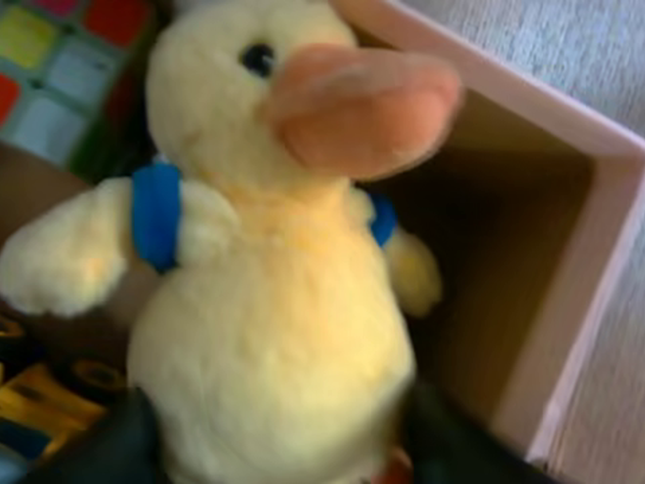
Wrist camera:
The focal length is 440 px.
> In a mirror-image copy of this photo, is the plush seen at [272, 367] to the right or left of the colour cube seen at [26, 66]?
left
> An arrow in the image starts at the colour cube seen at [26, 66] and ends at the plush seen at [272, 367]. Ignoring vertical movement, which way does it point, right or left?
right
